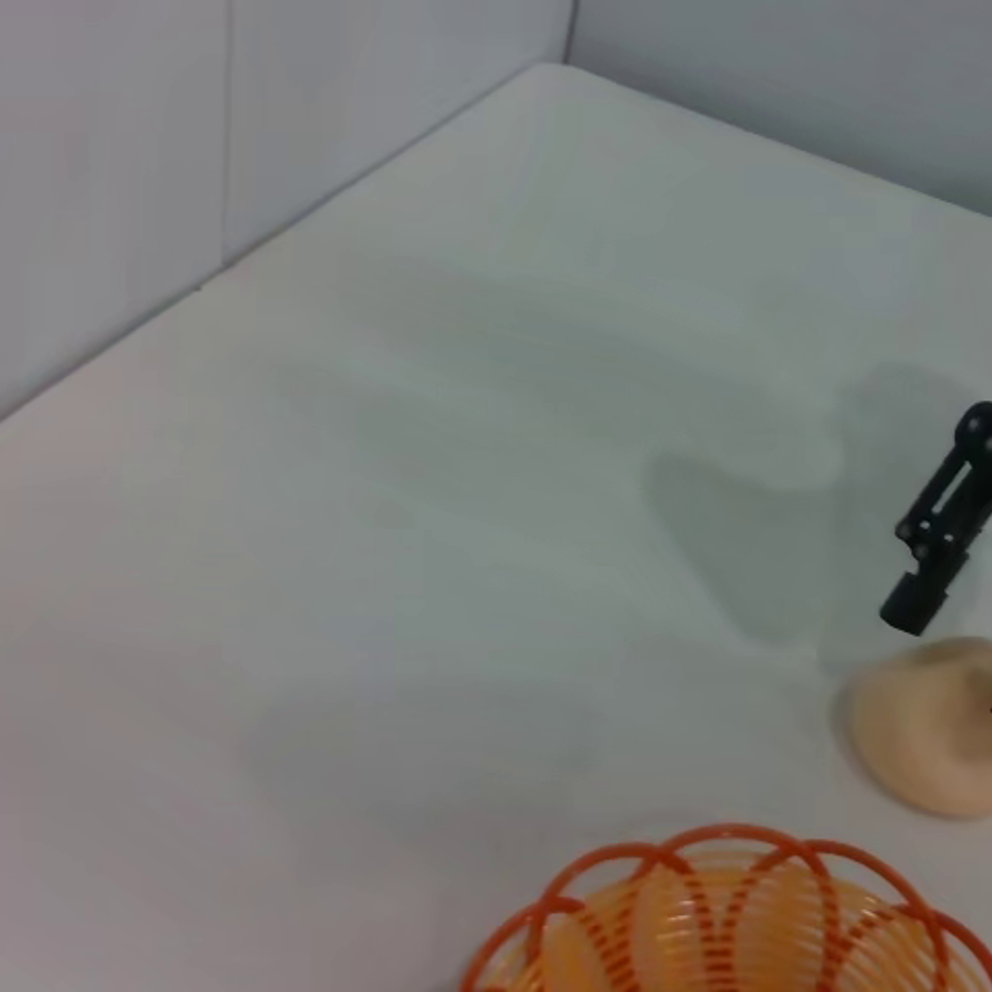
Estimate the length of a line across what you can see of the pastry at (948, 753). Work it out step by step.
Real size ≈ 5.6 cm
Opposite edges: (909, 651), (974, 819)
Size in the image = √((974 - 909)² + (819 - 651)²) = 180 px
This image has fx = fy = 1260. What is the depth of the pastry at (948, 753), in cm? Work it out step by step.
Distance from the camera = focal length × real size / size in the image = 1260 × 5.6 / 180 = 39.2 cm
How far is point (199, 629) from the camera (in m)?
0.396
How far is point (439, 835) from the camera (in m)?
0.358
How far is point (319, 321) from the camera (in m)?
0.538
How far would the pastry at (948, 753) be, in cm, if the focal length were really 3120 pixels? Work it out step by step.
Distance from the camera = focal length × real size / size in the image = 3120 × 5.6 / 180 = 97.1 cm
